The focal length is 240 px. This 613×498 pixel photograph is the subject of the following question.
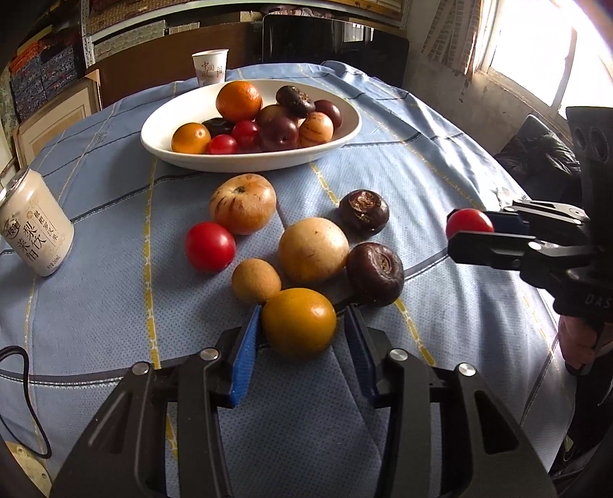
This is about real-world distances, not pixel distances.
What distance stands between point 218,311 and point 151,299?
0.049 m

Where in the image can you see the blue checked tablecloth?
[422, 180]

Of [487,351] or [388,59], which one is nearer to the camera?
[487,351]

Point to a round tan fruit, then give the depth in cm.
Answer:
(313, 250), 13.1 cm

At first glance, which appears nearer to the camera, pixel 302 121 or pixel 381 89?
pixel 302 121

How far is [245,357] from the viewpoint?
82 millimetres

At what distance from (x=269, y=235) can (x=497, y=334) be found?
0.195 m

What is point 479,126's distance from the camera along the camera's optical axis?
37.99 inches

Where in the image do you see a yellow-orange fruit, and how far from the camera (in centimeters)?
(299,323), 10.1 centimeters

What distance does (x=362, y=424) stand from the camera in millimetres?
98

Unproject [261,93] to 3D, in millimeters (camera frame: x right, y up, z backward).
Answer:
(-66, 249, -304)

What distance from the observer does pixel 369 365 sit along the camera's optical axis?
0.245 feet

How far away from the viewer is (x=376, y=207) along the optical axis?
166 mm

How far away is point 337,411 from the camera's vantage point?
0.340 feet

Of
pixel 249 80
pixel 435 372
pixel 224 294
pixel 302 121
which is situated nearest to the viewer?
pixel 435 372

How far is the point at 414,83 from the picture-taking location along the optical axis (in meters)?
1.177

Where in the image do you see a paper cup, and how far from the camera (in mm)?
(210, 67), 315 mm

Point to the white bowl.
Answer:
(161, 144)

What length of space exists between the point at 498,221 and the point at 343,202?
11.5cm

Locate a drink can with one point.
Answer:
[33,226]

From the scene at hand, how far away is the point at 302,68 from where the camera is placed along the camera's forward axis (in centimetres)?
47.1

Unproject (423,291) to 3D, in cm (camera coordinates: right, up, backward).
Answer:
(8.7, -2.8, -15.3)

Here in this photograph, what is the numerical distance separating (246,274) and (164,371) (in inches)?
2.72
